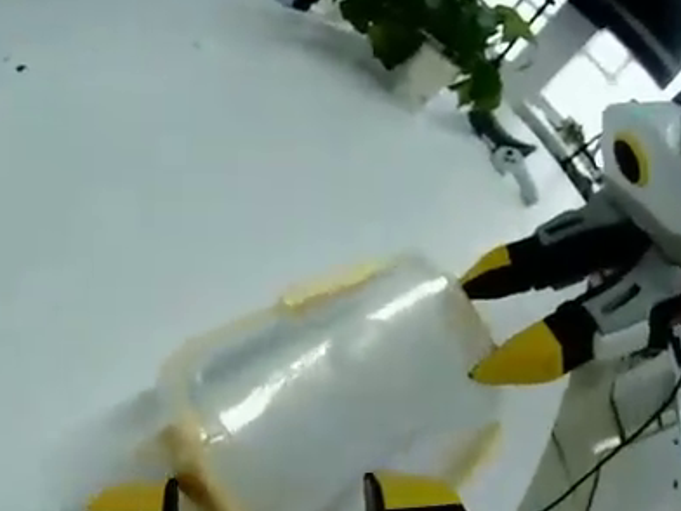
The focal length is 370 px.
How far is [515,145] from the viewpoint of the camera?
739mm

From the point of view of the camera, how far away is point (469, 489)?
0.773ft

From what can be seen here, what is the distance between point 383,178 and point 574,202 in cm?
117.9

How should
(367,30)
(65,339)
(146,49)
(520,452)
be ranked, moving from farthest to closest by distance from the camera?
(367,30) → (146,49) → (520,452) → (65,339)

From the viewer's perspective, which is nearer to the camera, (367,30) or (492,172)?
(367,30)

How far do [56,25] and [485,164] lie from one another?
2.356ft

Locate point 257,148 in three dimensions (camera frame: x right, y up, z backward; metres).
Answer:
(-0.069, 0.095, -0.308)

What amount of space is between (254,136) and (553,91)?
211.76 inches

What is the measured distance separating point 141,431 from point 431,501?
0.14 metres

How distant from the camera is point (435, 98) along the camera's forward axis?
74.7 centimetres

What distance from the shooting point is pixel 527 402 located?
13.27 inches

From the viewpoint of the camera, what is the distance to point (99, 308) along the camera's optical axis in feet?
0.54

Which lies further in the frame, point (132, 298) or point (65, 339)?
point (132, 298)

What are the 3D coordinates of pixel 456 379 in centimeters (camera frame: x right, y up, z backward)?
(6.4, -6.4, -18.4)

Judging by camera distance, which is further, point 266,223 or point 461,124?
point 461,124

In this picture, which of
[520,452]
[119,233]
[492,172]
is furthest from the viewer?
[492,172]

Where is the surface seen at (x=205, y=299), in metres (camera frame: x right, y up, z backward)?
(-0.078, -0.025, -0.203)

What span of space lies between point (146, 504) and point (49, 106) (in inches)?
11.86

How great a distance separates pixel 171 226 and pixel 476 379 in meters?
0.20

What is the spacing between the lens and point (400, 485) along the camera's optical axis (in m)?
0.09

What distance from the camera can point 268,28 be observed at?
1.689 ft

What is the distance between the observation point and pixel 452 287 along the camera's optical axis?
21.6 cm

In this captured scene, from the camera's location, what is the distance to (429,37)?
1.687ft
